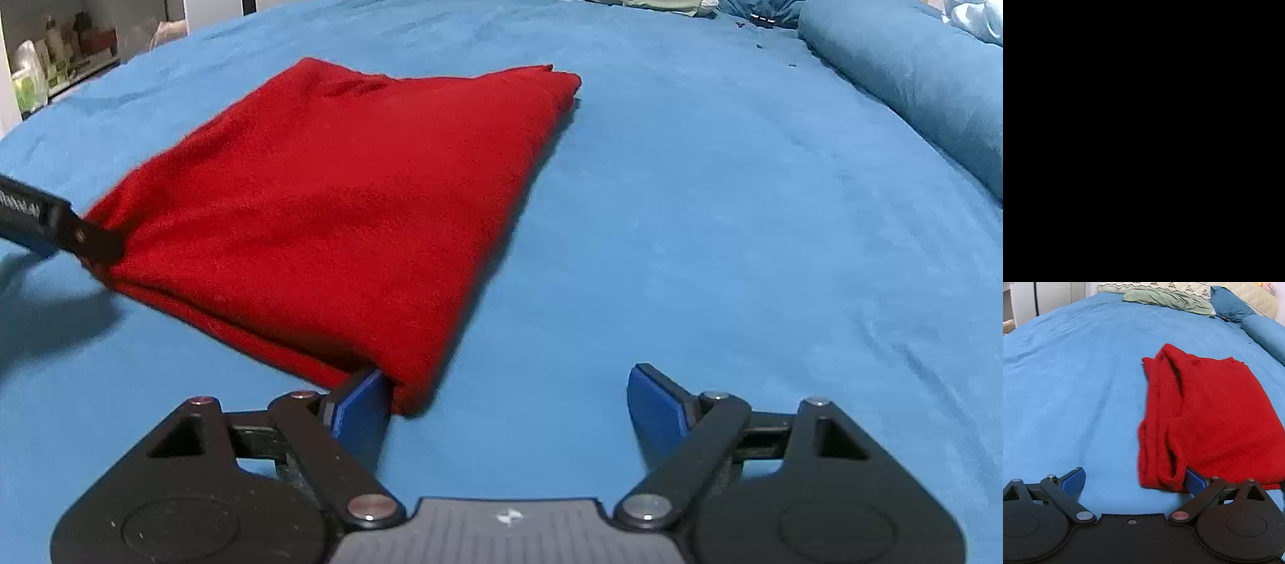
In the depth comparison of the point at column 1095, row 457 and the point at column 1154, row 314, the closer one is the point at column 1095, row 457.
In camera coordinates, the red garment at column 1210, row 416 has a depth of 17.7 centimetres.
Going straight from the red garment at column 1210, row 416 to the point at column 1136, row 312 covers 70.1 centimetres.
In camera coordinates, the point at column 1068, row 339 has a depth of 33.4 centimetres.
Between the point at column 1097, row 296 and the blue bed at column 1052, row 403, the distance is 122.3 centimetres.
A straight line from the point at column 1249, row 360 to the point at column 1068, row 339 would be 57.5 centimetres long.
